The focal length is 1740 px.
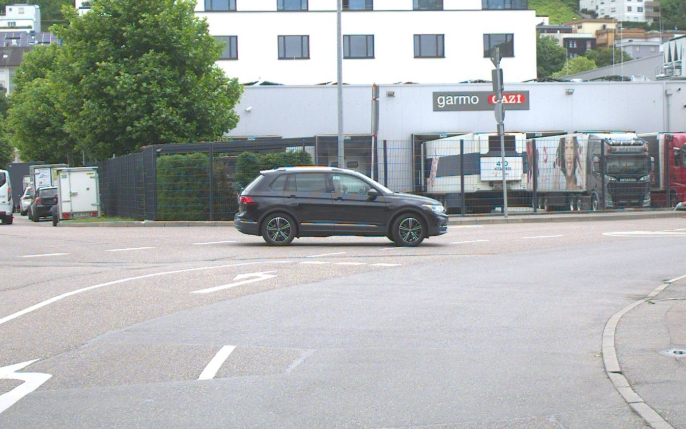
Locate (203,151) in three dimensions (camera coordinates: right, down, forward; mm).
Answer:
(-4519, -2023, 56363)

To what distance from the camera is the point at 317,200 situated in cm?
3590

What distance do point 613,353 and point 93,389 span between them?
16.8 ft

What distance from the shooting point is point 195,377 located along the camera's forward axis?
13901 millimetres

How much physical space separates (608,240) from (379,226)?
6945 mm

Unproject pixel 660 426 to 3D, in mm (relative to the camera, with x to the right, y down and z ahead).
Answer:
(2018, 1334, 11050)

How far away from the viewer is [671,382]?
524 inches

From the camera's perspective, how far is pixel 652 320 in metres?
19.4

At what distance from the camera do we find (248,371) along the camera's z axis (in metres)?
14.3

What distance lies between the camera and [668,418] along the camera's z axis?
11400 millimetres

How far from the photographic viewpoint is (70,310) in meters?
20.7

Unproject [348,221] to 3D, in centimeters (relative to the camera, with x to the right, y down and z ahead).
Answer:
(12, 14, 3592)

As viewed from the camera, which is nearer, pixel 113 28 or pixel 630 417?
pixel 630 417

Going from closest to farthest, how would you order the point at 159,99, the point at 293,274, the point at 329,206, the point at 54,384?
the point at 54,384
the point at 293,274
the point at 329,206
the point at 159,99

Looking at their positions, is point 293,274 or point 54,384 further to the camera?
point 293,274

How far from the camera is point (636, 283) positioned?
27.3 meters

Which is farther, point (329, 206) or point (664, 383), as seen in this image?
point (329, 206)

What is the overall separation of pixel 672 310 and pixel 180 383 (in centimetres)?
938

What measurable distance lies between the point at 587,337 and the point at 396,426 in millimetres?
6624

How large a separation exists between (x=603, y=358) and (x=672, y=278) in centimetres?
1364

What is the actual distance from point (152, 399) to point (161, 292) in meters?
11.3

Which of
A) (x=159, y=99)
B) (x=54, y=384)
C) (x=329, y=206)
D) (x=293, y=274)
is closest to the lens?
(x=54, y=384)

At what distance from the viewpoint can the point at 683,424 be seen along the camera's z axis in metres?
11.0
